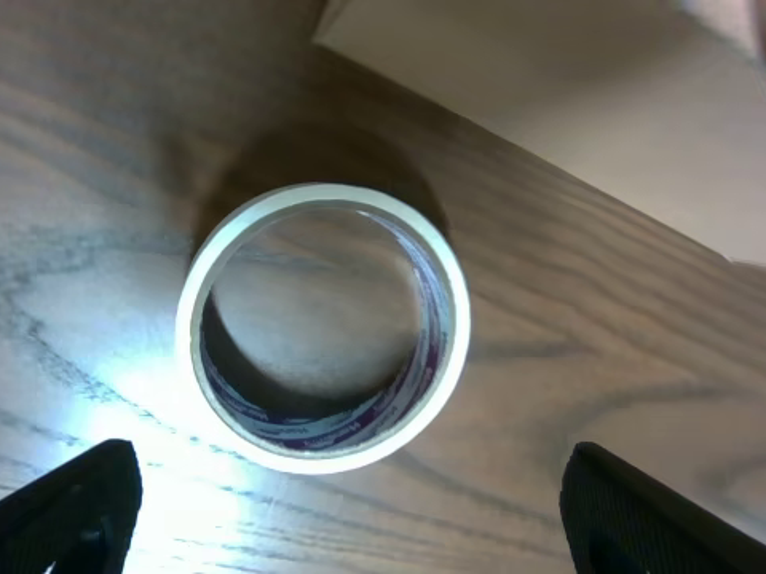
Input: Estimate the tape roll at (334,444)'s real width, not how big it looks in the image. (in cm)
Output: around 8.9 cm
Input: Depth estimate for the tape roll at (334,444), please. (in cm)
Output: around 16.9 cm
